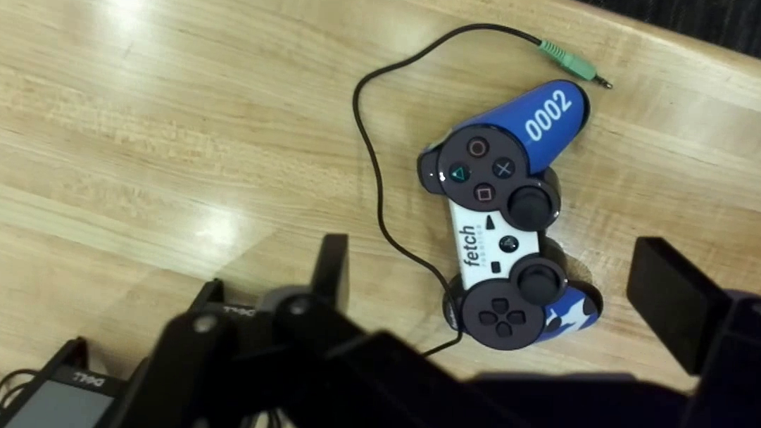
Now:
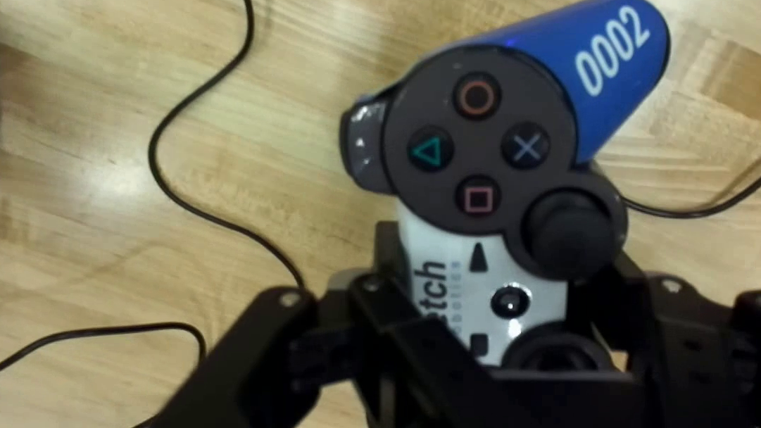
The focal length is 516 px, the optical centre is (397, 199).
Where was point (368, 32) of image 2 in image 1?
hidden
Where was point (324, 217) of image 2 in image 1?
hidden
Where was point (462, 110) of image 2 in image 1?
moved
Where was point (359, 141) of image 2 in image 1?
moved
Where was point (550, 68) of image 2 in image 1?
moved
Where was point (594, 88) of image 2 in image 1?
moved
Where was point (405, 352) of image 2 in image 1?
on the gripper
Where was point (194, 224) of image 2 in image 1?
hidden
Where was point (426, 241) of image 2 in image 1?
moved
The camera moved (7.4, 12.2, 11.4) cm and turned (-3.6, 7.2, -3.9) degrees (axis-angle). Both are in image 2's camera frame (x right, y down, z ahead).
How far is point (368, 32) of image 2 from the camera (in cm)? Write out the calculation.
Match in image 1: hidden, so can't triangulate
Depth by eye ≈ 23.6 cm
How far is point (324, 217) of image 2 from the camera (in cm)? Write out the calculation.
Match in image 1: hidden, so can't triangulate
Depth by eye ≈ 27.4 cm
